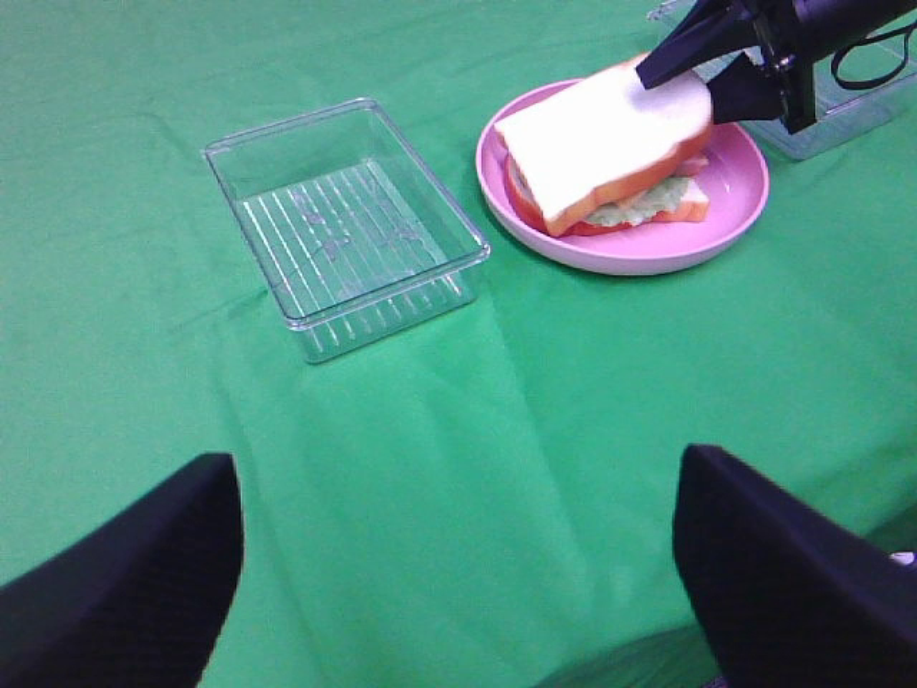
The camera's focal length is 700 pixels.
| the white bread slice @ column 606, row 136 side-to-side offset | Right 10.8 cm |
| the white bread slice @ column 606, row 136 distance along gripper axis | 39.0 cm |
